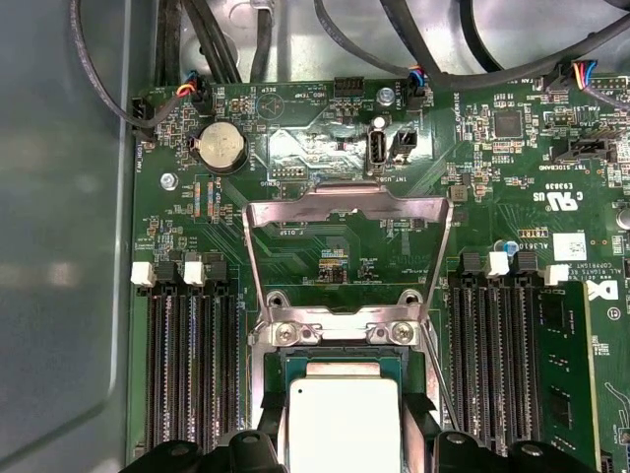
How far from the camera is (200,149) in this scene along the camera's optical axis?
0.541ft

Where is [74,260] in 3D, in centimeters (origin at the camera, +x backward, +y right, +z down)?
(-13.4, -8.4, 0.7)

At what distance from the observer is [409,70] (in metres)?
0.149

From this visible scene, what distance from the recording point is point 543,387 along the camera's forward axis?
14.8 centimetres

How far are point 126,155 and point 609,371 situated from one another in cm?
22.0

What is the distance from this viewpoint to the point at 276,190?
6.59 inches

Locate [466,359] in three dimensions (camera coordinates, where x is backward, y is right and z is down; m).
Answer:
(-0.155, 0.061, 0.047)

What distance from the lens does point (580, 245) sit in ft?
0.525

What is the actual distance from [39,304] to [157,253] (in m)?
0.054

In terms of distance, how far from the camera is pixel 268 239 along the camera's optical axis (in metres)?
0.166

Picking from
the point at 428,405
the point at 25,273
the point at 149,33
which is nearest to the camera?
the point at 25,273

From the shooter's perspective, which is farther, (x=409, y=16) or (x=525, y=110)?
(x=525, y=110)

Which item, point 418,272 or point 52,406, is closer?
point 52,406

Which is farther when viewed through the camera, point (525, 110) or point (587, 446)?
point (525, 110)

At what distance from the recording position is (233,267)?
165 mm

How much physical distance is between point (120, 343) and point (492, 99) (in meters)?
0.188

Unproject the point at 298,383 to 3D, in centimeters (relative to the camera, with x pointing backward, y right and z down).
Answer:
(-14.9, -0.6, 5.4)

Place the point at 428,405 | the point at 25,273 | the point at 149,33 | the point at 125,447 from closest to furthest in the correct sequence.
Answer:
the point at 25,273 < the point at 428,405 < the point at 125,447 < the point at 149,33

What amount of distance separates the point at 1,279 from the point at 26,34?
0.071 metres

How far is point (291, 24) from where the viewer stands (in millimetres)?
189

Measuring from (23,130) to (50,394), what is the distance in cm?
8.1

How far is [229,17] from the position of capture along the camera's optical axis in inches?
7.65

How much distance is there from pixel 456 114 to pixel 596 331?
106mm
